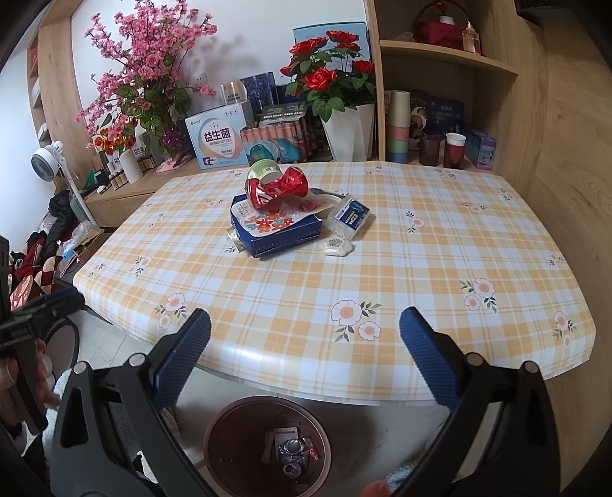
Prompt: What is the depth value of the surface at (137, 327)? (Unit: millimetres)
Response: Estimated at 309 mm.

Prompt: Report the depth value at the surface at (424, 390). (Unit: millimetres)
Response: Its depth is about 200 mm.

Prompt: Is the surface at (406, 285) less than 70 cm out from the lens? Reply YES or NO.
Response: YES.

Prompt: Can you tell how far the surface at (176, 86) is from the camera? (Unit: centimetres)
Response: Close to 80.4 cm.

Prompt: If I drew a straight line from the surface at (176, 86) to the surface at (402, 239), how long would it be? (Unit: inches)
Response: Estimated: 45.8 in.

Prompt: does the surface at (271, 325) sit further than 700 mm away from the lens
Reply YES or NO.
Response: NO.

